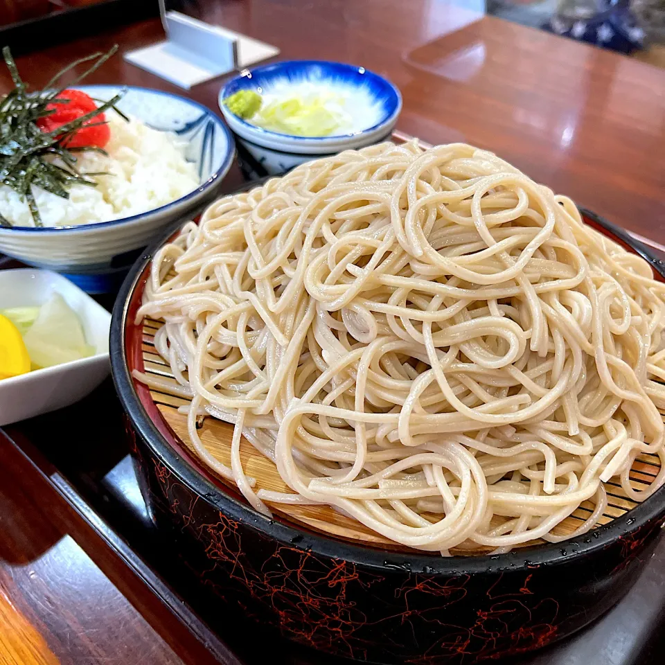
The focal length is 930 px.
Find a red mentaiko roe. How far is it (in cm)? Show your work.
Location: (74, 113)
Endpoints: (50, 103), (108, 140)
Size in pixels = √((108 − 50)² + (140 − 103)²) = 69 px
Actual size ≈ 3.3 cm
Depth = focal length × actual size ÷ size in pixels = 930 × 3.3 ÷ 69 = 44.5 cm
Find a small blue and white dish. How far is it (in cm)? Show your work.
Location: (330, 78)
Endpoints: (226, 120), (400, 100)
Size in pixels = √((400 − 226)² + (120 − 100)²) = 175 px
Actual size ≈ 9.3 cm
Depth = focal length × actual size ÷ size in pixels = 930 × 9.3 ÷ 175 = 49.4 cm
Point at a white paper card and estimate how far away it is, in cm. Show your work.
Location: (197, 52)
Endpoints: (124, 56), (278, 49)
Size in pixels = √((278 − 124)² + (56 − 49)²) = 154 px
Actual size ≈ 10.2 cm
Depth = focal length × actual size ÷ size in pixels = 930 × 10.2 ÷ 154 = 61.6 cm
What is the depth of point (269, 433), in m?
0.34
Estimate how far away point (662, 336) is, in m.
0.37
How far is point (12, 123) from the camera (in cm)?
44.4
